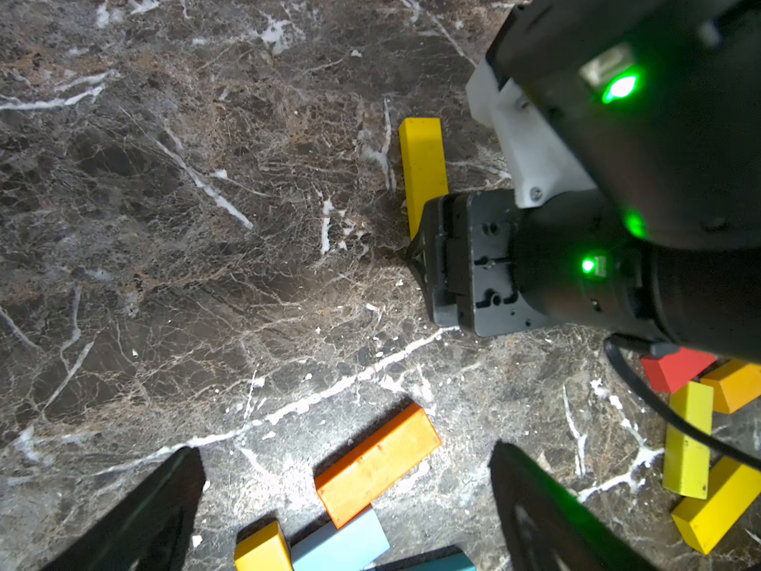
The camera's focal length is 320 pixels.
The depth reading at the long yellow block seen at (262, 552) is 19.9 cm.
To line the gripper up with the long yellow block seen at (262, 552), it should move 5.0 cm left and 14.5 cm down.
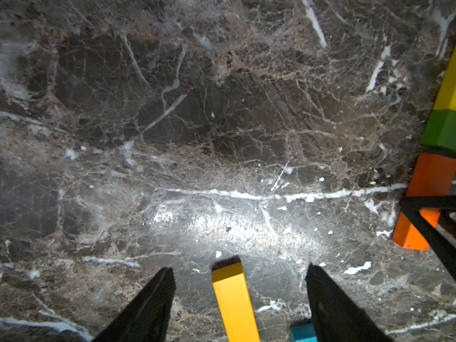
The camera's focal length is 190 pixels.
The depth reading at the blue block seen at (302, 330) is 20.2 cm.
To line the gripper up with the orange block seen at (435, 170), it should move 18.2 cm right and 0.5 cm up.
